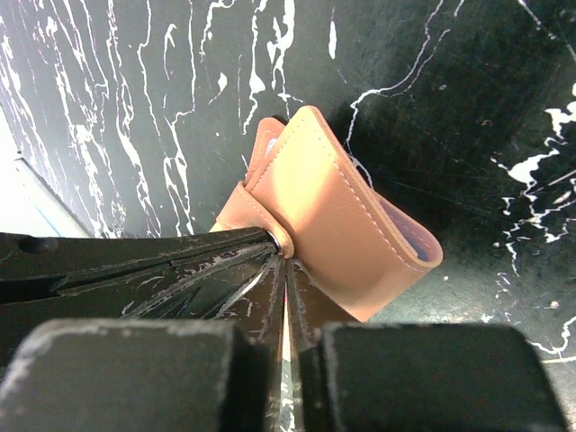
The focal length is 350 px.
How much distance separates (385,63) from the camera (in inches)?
4.02

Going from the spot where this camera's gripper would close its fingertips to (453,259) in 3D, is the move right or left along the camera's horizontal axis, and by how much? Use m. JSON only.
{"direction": "right", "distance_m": 0.054}

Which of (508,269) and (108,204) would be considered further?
(108,204)

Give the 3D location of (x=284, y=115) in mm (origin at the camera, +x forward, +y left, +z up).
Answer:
(136, 3, 40)

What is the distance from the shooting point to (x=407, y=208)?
118 mm

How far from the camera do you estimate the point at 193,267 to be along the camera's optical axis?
11.9cm

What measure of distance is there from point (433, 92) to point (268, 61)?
63mm

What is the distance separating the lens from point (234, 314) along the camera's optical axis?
86 mm

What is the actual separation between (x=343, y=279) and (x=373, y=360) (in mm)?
95

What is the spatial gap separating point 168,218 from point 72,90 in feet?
0.42

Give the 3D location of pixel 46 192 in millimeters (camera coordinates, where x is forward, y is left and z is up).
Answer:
(475, 334, 38)

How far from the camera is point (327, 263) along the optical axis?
130mm

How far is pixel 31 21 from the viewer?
0.26 metres

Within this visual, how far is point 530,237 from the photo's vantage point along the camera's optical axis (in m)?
0.10

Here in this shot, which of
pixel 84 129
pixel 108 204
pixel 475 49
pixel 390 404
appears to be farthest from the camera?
pixel 108 204

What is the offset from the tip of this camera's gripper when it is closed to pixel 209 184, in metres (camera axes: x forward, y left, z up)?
(0.044, 0.043, 0.039)

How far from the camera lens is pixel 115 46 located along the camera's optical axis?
197 millimetres

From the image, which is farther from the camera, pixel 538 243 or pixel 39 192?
pixel 39 192

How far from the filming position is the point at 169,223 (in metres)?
0.25

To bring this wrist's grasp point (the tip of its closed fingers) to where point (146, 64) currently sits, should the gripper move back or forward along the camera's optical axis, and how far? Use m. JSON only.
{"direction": "forward", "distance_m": 0.036}

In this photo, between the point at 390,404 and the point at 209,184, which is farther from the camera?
the point at 209,184

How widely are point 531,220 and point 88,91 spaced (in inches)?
10.78

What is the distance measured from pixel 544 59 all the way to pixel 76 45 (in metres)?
0.26

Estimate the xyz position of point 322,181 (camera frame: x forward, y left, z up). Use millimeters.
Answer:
(117, -10, 13)

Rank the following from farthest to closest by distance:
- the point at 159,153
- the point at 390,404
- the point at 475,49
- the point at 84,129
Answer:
the point at 84,129, the point at 159,153, the point at 475,49, the point at 390,404

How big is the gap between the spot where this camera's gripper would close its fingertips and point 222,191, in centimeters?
6.1

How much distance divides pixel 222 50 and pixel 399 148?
3.32 inches
